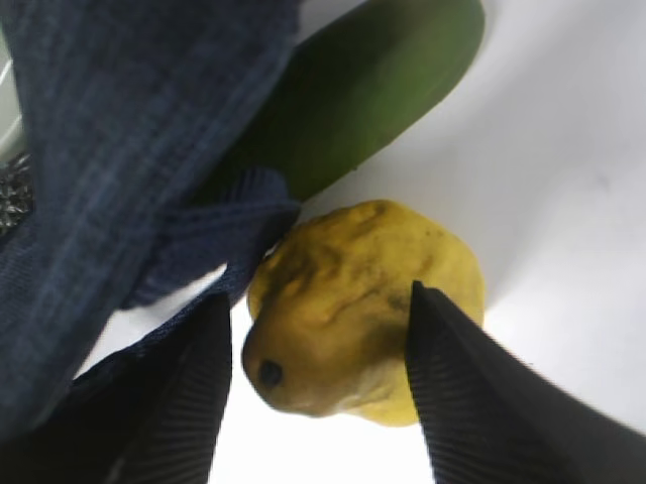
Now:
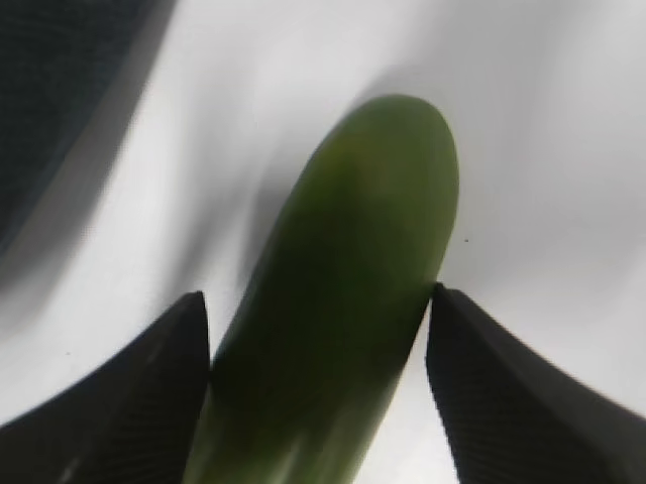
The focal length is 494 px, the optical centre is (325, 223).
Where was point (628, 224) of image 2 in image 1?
[575, 128]
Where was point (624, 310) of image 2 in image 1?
[544, 190]
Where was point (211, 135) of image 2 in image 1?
out of view
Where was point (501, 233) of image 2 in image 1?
[483, 101]
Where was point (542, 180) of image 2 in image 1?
[529, 72]
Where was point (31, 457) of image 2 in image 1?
on the gripper
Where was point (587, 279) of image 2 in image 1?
[529, 159]
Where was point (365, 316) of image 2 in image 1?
[368, 93]
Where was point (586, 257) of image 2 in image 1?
[535, 142]
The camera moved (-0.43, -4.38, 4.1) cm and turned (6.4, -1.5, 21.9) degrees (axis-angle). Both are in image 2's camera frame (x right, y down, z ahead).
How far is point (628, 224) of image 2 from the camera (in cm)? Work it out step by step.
Match in image 1: (575, 128)
Lens distortion: small
Corrected for the turn = (575, 128) rotated by (-6.4, 1.5, -21.9) degrees = (542, 95)
Shift in y = 95 - 224 = -129 px
Pixels from centre = 95 - 223 = -128 px
Depth = (focal length × move down - pixels from centre × move ahead) / shift = (494 × (-4.38) - (-128) × 4.1) / (-129) = (-2163.72 - (-524.8)) / (-129) = -1638.92 / (-129) = 12.7 cm
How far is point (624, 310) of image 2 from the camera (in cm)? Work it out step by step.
Match in image 1: (544, 190)
Lens distortion: small
Corrected for the turn = (544, 190) rotated by (-6.4, 1.5, -21.9) degrees = (539, 162)
Shift in y = 162 - 310 = -148 px
Pixels from centre = 162 - 223 = -61 px
Depth = (focal length × move down - pixels from centre × move ahead) / shift = (494 × (-4.38) - (-61) × 4.1) / (-148) = (-2163.72 - (-250.1)) / (-148) = -1913.62 / (-148) = 12.9 cm
